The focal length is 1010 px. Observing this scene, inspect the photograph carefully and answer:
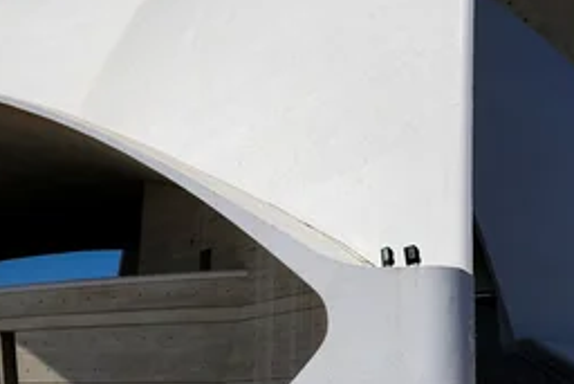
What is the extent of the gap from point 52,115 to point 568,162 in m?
9.24

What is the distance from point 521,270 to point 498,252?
22.3 inches

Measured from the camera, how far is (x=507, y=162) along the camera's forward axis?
55.9 feet

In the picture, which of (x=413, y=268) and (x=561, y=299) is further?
(x=561, y=299)

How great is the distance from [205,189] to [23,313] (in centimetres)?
721

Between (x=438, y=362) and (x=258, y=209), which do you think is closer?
(x=438, y=362)

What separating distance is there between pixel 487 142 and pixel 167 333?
6.34m

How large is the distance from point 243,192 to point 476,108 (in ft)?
15.9

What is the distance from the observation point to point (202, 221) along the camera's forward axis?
20902mm

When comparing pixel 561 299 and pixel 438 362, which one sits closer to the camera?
pixel 438 362

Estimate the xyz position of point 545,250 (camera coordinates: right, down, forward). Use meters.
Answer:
(4.38, 0.98, 17.25)

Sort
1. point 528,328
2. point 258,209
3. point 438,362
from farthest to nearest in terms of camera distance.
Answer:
point 528,328
point 258,209
point 438,362

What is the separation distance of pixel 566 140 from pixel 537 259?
9.43ft

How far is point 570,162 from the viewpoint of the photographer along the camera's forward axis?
18.6 meters

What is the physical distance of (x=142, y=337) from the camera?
58.1ft

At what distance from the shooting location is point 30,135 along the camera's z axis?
766 inches

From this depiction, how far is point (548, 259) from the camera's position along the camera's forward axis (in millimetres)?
17209

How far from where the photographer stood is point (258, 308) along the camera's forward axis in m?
16.7

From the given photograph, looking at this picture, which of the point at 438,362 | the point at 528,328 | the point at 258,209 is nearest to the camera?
the point at 438,362

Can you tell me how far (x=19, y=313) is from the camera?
18958 millimetres

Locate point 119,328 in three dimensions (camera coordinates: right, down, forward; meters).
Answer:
(-2.94, 2.40, 17.90)

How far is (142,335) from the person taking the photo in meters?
17.7

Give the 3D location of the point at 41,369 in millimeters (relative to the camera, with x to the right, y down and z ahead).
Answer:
(-4522, 3252, 18756)
